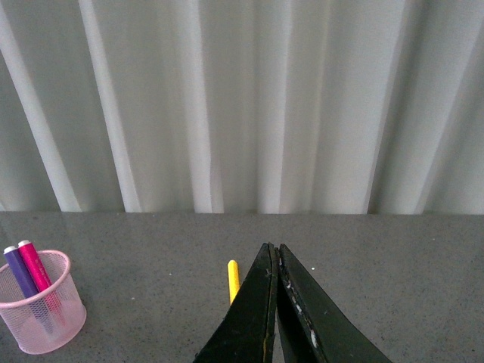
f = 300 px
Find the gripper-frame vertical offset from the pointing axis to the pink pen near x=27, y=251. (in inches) down by 7.4
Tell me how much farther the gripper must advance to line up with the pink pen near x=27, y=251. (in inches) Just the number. 8.0
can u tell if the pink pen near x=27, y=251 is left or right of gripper left
